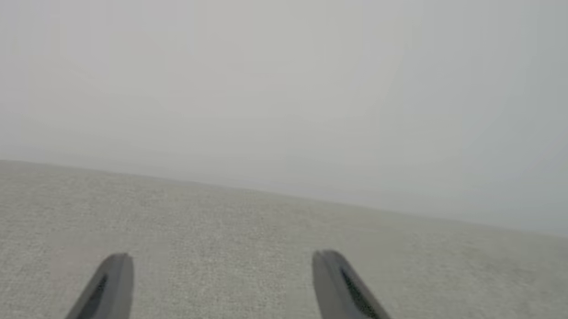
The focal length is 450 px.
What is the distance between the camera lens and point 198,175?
22.95 inches

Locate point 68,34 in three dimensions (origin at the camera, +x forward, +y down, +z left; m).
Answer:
(0.493, -0.142, 0.242)

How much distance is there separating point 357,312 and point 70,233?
11.52 inches

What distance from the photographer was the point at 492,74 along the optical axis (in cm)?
60.1

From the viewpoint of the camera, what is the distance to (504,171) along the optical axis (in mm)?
664

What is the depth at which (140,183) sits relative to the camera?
0.400 m

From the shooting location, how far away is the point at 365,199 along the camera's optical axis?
2.106 ft

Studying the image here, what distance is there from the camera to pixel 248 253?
32.4cm

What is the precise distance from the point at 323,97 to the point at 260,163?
11.4 centimetres

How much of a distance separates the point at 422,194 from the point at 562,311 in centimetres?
33.5

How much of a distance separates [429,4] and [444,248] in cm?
30.7

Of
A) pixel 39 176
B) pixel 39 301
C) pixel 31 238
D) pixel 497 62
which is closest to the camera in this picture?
pixel 39 301

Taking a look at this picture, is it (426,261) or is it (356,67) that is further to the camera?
(356,67)

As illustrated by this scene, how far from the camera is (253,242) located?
1.111 feet

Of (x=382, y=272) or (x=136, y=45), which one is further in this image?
(x=136, y=45)

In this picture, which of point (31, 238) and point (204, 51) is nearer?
point (31, 238)

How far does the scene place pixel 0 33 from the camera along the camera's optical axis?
482 mm

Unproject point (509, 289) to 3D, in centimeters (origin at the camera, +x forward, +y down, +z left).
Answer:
(33.8, 9.4, -16.1)

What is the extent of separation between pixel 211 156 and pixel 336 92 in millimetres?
174

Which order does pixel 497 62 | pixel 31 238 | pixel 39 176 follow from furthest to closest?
pixel 497 62 > pixel 39 176 > pixel 31 238

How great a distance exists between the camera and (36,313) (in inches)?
9.52

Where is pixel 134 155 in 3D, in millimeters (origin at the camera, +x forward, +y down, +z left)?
(560, -5, 189)

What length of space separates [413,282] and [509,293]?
2.72 inches
